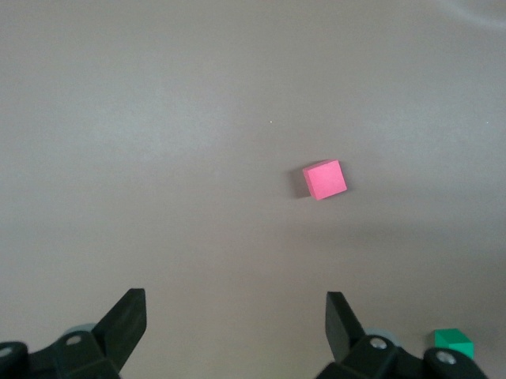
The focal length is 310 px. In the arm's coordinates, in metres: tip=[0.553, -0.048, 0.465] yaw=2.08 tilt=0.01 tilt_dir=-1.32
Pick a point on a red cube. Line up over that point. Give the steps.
Red cube: at (324, 178)
Where the gripper would land: (253, 203)
Gap right in the picture ≈ 0.133 m
Gap up in the picture ≈ 0.050 m
Picture right, in the arm's axes = (cos(yaw), sin(yaw)) = (cos(2.08), sin(2.08)) = (-0.487, 0.873)
Picture up, in the arm's axes = (-sin(yaw), cos(yaw)) = (-0.873, -0.487)
Move = gap right × picture right + gap up × picture up = 0.133 × (-0.487, 0.873) + 0.050 × (-0.873, -0.487) = (-0.108, 0.092) m
Target = tip + move = (0.553, -0.048) + (-0.108, 0.092) = (0.445, 0.044) m
Distance to move = √((-0.108)² + 0.092²) = 0.142 m
Lined up already (within 0.02 m)? 0.142 ≥ 0.02, so no
